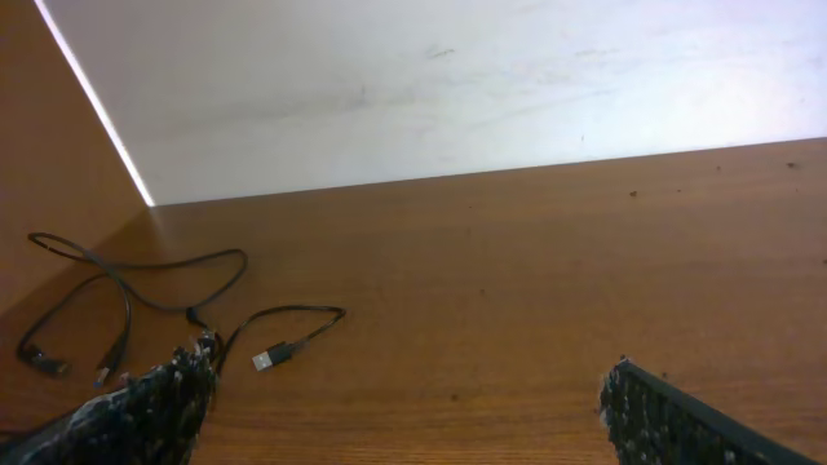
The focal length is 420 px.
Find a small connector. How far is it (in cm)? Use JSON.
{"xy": [277, 354], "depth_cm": 34.4}
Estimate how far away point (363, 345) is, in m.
0.342
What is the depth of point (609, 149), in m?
0.582
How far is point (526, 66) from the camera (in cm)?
54.1
